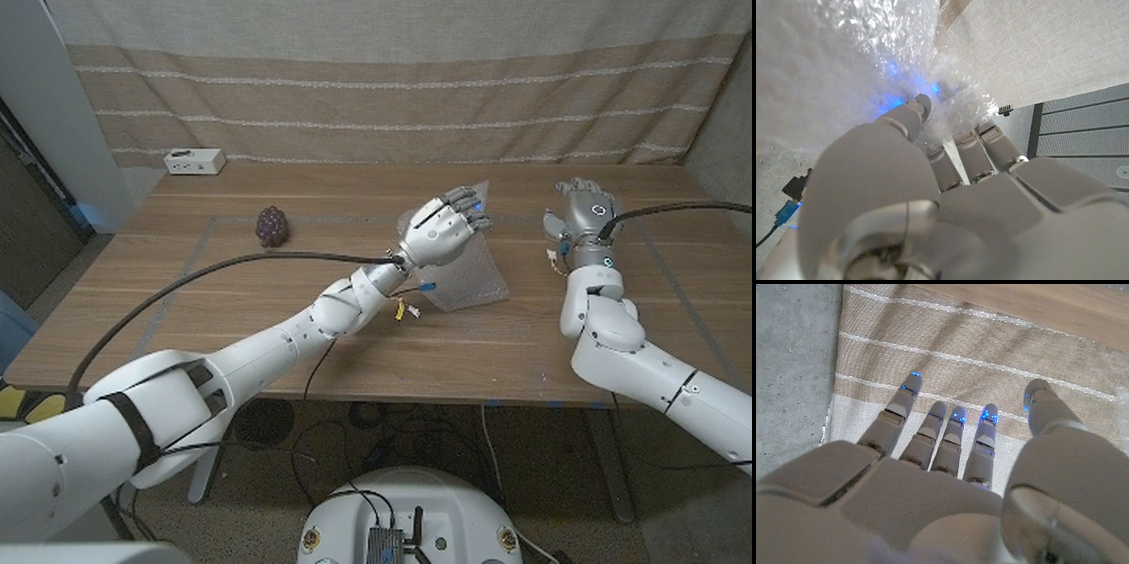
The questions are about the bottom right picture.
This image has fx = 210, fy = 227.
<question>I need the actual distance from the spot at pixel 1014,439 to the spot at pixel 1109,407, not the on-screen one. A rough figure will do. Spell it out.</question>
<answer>twenty-four centimetres</answer>
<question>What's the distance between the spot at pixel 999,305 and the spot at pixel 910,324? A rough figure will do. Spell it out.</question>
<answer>twenty-four centimetres</answer>
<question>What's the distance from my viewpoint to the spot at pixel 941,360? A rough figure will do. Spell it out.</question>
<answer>fifty-seven centimetres</answer>
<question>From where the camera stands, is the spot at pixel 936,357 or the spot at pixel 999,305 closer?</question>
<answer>the spot at pixel 999,305</answer>
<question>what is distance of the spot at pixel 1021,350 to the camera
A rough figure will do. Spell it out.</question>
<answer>fifty-one centimetres</answer>
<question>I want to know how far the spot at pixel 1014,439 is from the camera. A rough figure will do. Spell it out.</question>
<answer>fifty-six centimetres</answer>
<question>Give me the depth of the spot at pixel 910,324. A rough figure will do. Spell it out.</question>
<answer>fifty-seven centimetres</answer>
